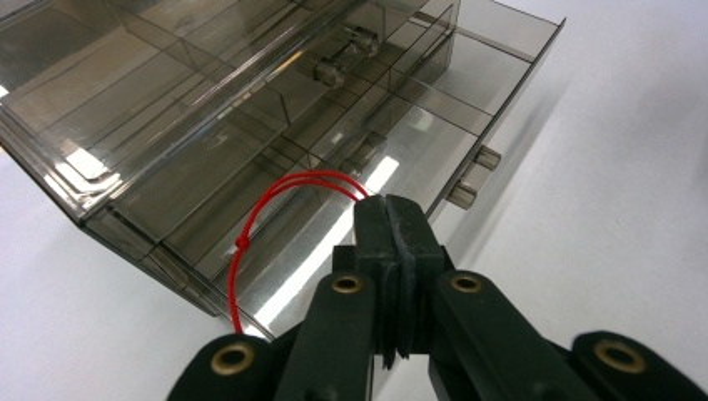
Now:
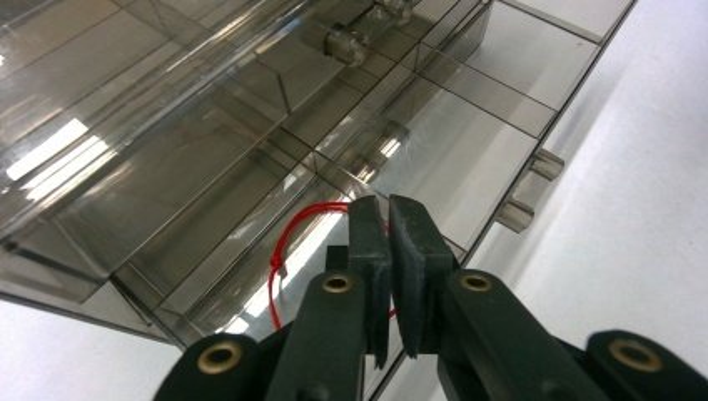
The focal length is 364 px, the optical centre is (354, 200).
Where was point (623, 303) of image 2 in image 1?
[562, 270]
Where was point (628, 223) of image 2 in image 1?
[568, 208]
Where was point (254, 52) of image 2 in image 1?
[265, 81]
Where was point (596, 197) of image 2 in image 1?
[543, 189]
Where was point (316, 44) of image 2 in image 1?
[308, 72]
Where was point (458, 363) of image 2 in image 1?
on the gripper
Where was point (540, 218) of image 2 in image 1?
[496, 205]
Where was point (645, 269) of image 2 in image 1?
[580, 244]
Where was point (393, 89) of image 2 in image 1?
[371, 105]
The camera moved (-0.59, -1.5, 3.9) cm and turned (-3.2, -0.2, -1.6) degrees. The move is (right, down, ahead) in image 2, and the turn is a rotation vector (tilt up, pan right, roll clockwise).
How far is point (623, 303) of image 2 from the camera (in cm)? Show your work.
Same point in image 1: (562, 270)
Lens distortion: small
Corrected for the turn = (562, 270) rotated by (3.2, 0.2, 1.6) degrees = (560, 255)
Shift in x = 560 - 623 = -63 px
Pixels from centre = 560 - 354 = 206 px
Depth = (focal length * move right - pixels from centre * move ahead) / shift = (364 * (-0.59) - 206 * 3.9) / (-63) = (-214.76 - 803.4) / (-63) = -1018.16 / (-63) = 16.2 cm
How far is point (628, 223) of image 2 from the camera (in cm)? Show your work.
Same point in image 1: (568, 208)
Lens distortion: small
Corrected for the turn = (568, 208) rotated by (3.2, 0.2, 1.6) degrees = (570, 194)
Shift in x = 570 - 628 = -58 px
Pixels from centre = 570 - 354 = 216 px
Depth = (focal length * move right - pixels from centre * move ahead) / shift = (364 * (-0.59) - 216 * 3.9) / (-58) = (-214.76 - 842.4) / (-58) = -1057.16 / (-58) = 18.2 cm
